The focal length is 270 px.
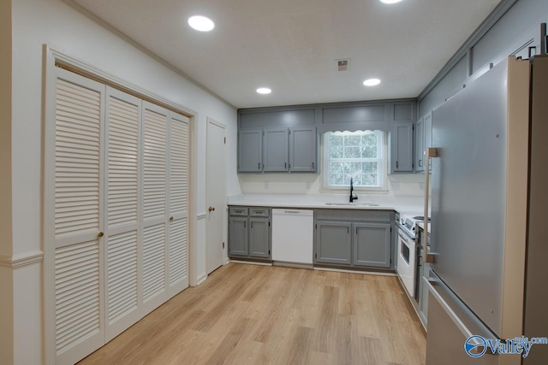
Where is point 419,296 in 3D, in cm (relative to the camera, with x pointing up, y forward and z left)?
(-101, 236, -129)

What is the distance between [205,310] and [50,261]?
1424 millimetres

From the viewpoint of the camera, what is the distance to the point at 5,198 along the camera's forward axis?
4.75 ft

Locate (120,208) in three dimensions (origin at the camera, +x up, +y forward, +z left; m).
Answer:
(-0.21, 2.17, 1.26)

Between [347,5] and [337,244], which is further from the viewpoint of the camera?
[337,244]

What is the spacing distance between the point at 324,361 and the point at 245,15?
2514 millimetres

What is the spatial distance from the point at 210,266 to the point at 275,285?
940 mm

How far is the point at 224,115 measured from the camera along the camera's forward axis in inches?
157

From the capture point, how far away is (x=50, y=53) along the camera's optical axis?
5.24 ft

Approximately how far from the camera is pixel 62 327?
5.62 feet

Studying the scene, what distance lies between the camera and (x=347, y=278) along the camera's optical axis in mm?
3490

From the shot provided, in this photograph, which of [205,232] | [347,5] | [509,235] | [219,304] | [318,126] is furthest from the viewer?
[318,126]

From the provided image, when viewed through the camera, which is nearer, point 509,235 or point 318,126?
point 509,235

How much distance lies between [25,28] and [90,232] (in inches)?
51.0

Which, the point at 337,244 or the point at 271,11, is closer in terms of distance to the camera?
the point at 271,11

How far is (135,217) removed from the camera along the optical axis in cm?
233

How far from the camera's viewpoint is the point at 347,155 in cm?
432

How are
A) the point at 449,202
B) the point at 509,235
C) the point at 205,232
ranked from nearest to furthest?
the point at 509,235 → the point at 449,202 → the point at 205,232

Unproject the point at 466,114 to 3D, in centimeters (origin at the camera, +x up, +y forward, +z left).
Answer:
(26, 101, -73)

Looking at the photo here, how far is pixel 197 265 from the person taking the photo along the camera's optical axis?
3.22m

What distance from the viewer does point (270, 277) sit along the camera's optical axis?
3.50 metres

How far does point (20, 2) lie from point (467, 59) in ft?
10.0

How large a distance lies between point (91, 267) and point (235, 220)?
2290 mm
